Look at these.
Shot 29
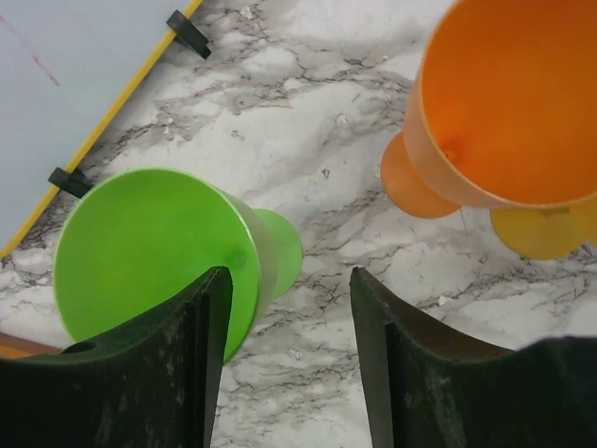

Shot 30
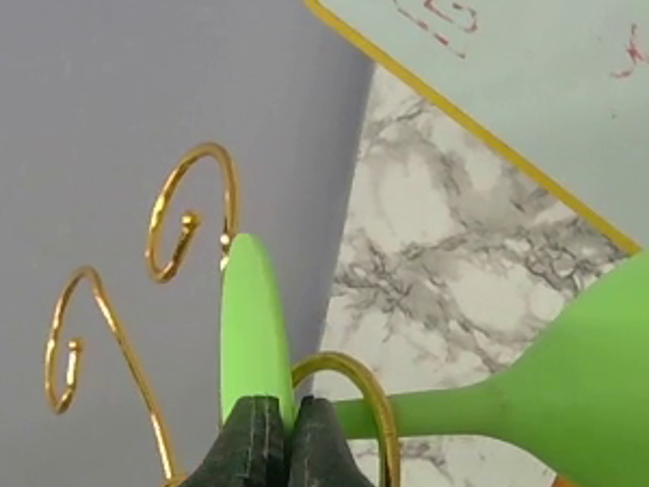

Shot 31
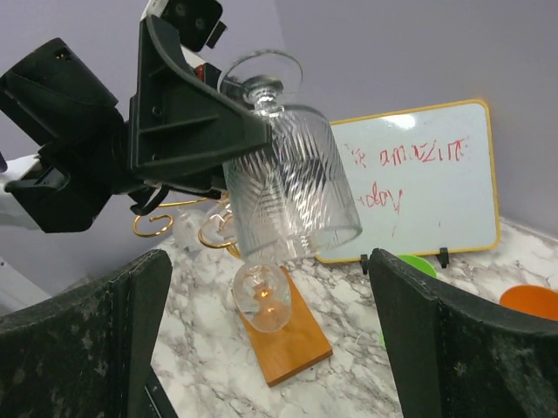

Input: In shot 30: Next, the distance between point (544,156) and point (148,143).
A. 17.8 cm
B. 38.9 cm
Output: B
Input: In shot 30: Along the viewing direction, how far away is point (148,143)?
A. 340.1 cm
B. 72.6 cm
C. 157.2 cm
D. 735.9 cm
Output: B
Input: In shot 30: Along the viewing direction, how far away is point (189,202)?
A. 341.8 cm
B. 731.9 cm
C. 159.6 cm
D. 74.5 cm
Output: D
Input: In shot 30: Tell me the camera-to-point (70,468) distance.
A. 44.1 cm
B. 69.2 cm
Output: B
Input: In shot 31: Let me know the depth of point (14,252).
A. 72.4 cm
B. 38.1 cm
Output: A
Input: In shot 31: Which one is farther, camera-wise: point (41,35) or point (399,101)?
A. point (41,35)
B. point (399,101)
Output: B
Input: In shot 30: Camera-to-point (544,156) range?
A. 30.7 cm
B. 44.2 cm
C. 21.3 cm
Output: B
